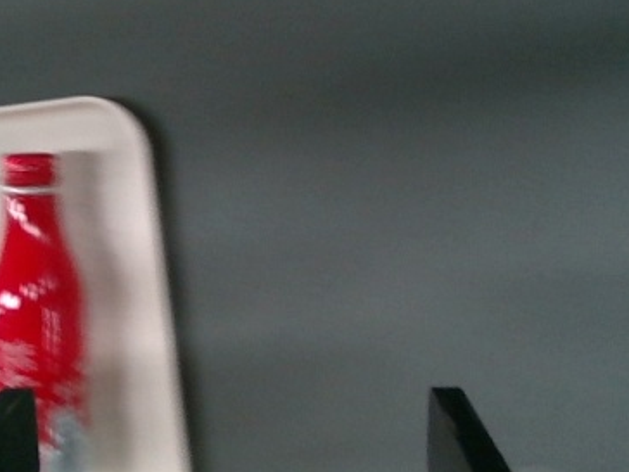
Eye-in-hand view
How much distance separates the camera from the surface at (x=211, y=189), in mm? 356 mm.
What's the z-distance of the surface at (x=28, y=306) from the camera, in mm? Depth: 339 mm.
Distance between the surface at (x=128, y=291) and the surface at (x=211, y=189) please
(Unit: mm) I get 73 mm.
Quick one: depth of the surface at (x=448, y=239), in mm? It's roughly 346 mm from the lens.
I'd like the distance from the camera to the surface at (x=455, y=40). (Unit: mm) I'd estimate 333 mm.
Tell me the distance between the surface at (x=28, y=306) and the surface at (x=455, y=40). (Unit: mm) About 257 mm, straight-line.
Can you measure the surface at (x=448, y=239) to the surface at (x=247, y=318), in mm? Looks like 114 mm.
the depth at the surface at (x=247, y=318), in mm? Somewhere near 363 mm.
